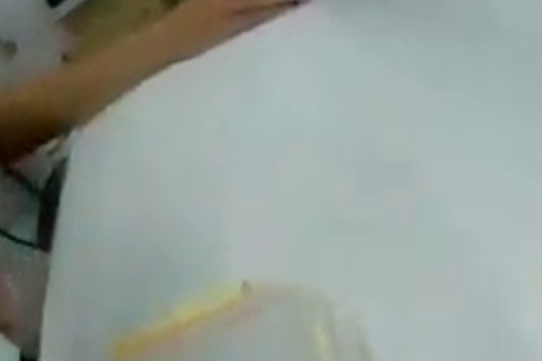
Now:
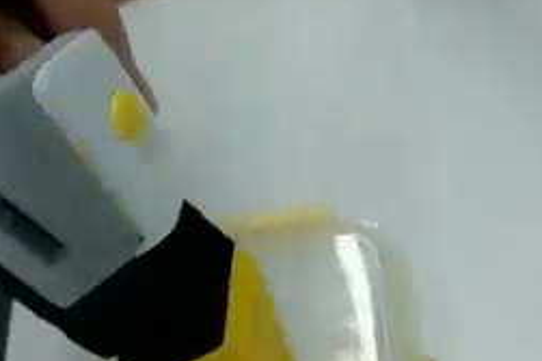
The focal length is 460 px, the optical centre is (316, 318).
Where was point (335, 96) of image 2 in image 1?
[274, 162]
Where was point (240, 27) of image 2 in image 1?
[185, 116]
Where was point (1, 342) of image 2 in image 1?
out of view
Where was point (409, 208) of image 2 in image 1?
[356, 261]
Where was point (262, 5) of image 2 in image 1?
[202, 89]
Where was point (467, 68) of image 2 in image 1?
[402, 90]
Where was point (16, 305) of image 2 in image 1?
out of view
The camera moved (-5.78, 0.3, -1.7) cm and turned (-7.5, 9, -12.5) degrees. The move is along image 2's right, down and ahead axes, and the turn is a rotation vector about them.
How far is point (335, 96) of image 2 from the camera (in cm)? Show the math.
Same point in image 1: (274, 162)
Lens distortion: too large to triangulate
Estimated depth ~ 28.8 cm
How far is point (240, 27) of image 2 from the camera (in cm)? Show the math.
Same point in image 1: (185, 116)
Lens distortion: too large to triangulate
Estimated depth ~ 33.9 cm
